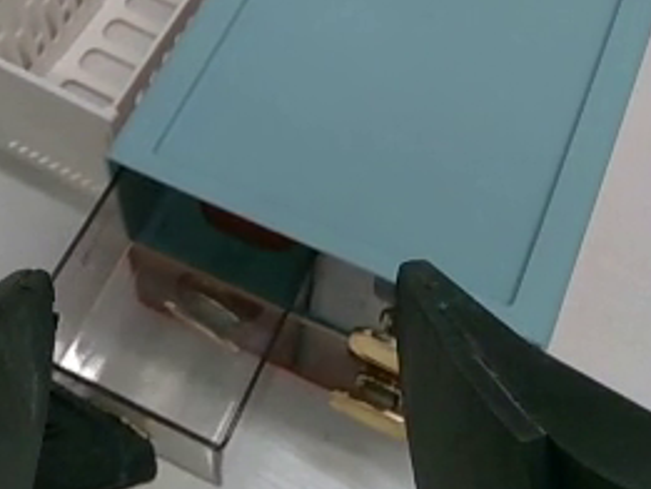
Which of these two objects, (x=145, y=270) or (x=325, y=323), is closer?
(x=325, y=323)

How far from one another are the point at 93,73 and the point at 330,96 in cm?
20.9

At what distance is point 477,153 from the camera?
0.35m

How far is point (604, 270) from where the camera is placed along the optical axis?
502 mm

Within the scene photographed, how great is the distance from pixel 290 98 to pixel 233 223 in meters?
0.06

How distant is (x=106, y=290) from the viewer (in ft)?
1.56

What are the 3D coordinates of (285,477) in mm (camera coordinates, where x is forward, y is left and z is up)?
(446, 18, -102)

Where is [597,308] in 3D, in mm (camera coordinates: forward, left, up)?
(493, -131, -30)

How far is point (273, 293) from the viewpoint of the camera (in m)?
0.40

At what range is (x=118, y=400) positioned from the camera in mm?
330

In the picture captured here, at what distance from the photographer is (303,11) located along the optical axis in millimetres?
375

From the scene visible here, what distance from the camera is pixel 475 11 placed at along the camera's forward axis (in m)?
0.38

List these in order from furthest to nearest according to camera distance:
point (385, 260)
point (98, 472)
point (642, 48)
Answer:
point (642, 48), point (385, 260), point (98, 472)

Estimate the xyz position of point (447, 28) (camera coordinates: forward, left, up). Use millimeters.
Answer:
(377, -47, 83)

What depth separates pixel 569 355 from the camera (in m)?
0.48

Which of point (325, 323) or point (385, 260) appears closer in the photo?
point (385, 260)

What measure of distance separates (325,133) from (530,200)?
2.96 inches

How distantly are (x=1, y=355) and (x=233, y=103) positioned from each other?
245 millimetres

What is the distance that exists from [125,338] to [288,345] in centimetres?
8.6

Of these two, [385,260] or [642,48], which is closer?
[385,260]

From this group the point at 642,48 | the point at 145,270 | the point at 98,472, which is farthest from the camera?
the point at 145,270

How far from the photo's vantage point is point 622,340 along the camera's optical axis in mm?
488

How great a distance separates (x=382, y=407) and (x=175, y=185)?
0.14 meters
